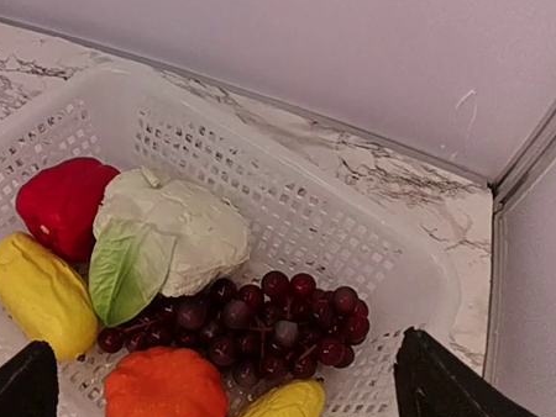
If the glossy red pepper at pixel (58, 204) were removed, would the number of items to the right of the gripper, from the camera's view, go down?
No

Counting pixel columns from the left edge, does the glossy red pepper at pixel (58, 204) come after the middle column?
No

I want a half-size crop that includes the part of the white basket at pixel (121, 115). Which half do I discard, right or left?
Right

